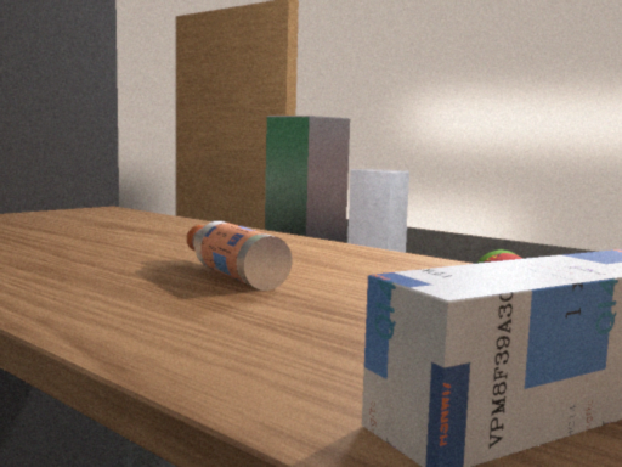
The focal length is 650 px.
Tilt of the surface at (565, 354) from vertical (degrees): 0
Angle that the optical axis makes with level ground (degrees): 8
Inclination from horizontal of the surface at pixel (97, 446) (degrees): 90
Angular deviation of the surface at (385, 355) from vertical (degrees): 0
